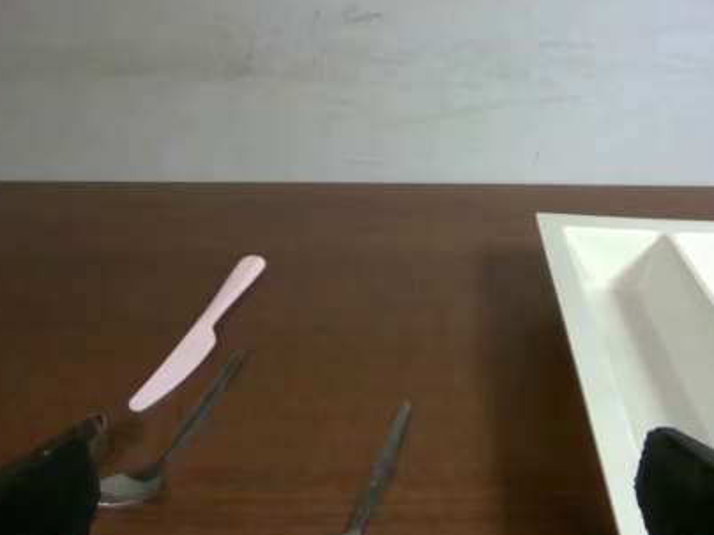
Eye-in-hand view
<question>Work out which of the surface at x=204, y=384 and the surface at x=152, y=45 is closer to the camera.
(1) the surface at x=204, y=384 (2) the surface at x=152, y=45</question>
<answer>1</answer>
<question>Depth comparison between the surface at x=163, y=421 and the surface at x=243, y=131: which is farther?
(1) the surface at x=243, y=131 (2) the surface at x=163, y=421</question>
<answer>1</answer>
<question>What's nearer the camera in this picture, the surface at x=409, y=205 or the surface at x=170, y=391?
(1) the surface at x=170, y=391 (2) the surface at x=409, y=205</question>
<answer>1</answer>
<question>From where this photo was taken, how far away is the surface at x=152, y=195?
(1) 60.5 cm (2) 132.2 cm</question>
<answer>1</answer>
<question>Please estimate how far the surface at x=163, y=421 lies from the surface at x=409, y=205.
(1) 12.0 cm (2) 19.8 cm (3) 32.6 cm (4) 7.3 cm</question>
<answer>3</answer>
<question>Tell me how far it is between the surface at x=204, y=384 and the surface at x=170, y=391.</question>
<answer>2.0 cm.</answer>
